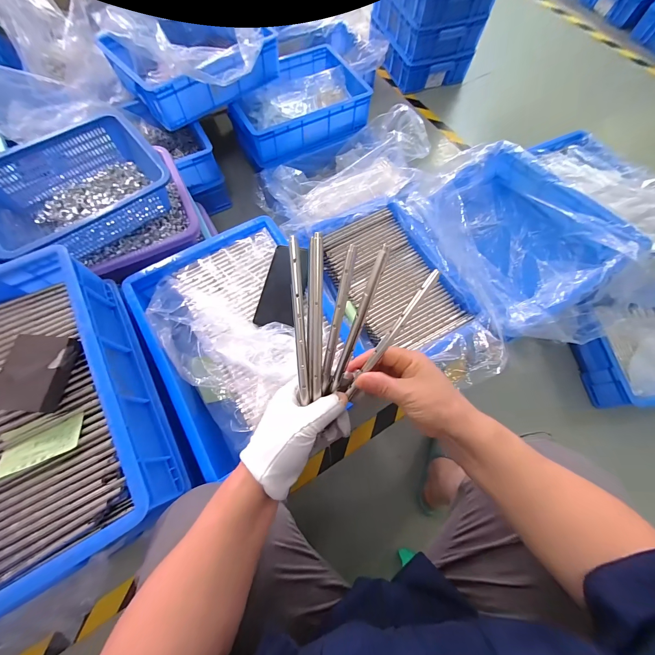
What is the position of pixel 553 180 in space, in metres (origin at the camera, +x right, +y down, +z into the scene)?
(0.506, -0.330, 0.637)

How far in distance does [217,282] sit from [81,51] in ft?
2.875

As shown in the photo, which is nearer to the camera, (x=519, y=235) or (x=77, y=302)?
(x=77, y=302)

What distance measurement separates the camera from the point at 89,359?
359 millimetres

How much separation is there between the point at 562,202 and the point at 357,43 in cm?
102.4

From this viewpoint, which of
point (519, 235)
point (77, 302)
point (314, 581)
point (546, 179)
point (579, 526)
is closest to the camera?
point (579, 526)

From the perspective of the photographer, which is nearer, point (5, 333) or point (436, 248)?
point (5, 333)

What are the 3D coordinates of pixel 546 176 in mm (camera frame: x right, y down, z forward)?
(500, -343, 647)

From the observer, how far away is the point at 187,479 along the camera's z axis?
1.336ft

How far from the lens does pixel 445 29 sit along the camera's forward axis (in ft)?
3.386

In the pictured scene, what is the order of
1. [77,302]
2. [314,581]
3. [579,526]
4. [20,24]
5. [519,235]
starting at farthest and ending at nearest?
[20,24]
[519,235]
[77,302]
[314,581]
[579,526]

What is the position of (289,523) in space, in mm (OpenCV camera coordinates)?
(-49, 256, 371)

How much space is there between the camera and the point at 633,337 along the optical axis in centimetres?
80.6

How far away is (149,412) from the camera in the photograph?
43.2 centimetres

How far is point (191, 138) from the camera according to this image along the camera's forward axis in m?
0.932

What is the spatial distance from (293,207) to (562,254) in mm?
704

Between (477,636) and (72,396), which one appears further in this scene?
(72,396)

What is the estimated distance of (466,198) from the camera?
0.795 metres

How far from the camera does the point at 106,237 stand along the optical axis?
553 mm

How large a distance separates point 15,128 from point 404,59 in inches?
50.88

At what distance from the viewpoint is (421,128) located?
764mm

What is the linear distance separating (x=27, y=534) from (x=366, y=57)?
1.606 metres

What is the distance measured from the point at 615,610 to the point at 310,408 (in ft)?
0.854
